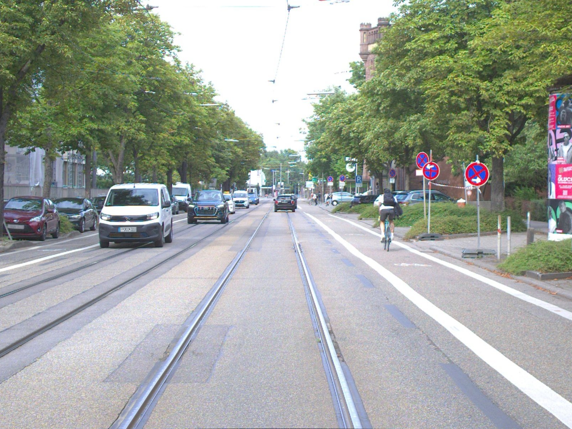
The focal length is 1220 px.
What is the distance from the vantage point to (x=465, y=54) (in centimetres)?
4466

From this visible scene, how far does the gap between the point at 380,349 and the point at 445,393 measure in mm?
2495

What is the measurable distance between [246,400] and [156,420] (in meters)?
0.97

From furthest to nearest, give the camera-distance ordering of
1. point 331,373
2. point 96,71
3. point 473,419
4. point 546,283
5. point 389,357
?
point 96,71, point 546,283, point 389,357, point 331,373, point 473,419

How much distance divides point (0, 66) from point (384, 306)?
19.0 meters

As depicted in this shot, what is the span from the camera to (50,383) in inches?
378

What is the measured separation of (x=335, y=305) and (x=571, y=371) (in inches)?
242

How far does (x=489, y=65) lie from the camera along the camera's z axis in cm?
4131

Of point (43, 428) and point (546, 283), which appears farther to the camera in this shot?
point (546, 283)

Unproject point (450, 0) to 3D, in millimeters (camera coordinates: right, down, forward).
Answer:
(5869, -7604, 43736)

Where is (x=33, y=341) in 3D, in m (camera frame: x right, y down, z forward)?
(-2.57, 1.28, 12.41)

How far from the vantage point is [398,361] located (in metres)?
11.0

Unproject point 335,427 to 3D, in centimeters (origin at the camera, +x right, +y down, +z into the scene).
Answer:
(32, 137, 796)

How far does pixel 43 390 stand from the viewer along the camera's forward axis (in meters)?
9.31

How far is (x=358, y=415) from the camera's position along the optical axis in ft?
28.3

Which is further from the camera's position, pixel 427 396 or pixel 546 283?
pixel 546 283

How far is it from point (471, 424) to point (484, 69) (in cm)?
3496

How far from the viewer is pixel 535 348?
40.8 ft

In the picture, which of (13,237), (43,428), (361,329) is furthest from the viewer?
(13,237)

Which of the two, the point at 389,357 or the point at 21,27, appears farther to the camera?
the point at 21,27

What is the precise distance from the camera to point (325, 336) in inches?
512

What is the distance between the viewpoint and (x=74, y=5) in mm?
34203

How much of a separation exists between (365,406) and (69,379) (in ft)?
8.41
